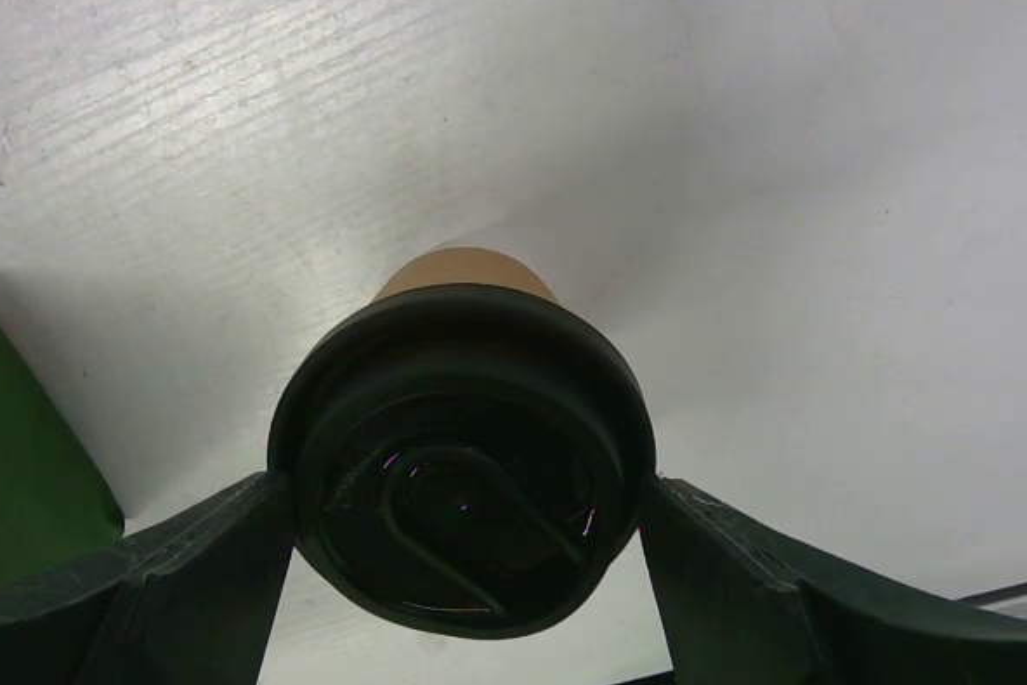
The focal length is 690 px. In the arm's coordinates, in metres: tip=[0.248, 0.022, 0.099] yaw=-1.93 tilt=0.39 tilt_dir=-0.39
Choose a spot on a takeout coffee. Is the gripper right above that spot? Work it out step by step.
Takeout coffee: at (464, 472)
Going straight down, the gripper lands at: (454, 449)
Offset right in the picture ≈ 0.001 m
Offset up in the picture ≈ 0.005 m, ignoring height (the point only appears below the landing spot because of the viewpoint)
Picture right, in the arm's axes = (cos(yaw), sin(yaw)) = (cos(-1.93), sin(-1.93)) = (-0.352, -0.936)
Picture up, in the arm's axes = (-sin(yaw), cos(yaw)) = (0.936, -0.352)
Move = offset right × picture right + offset up × picture up = 0.001 × (-0.352, -0.936) + 0.005 × (0.936, -0.352) = (0.004, -0.003) m
New position = tip + move = (0.248, 0.022) + (0.004, -0.003) = (0.252, 0.019) m
Distance to move = √(0.004² + (-0.003)²) = 0.005 m
Lined up (within 0.02 m)? 0.005 < 0.02, so yes
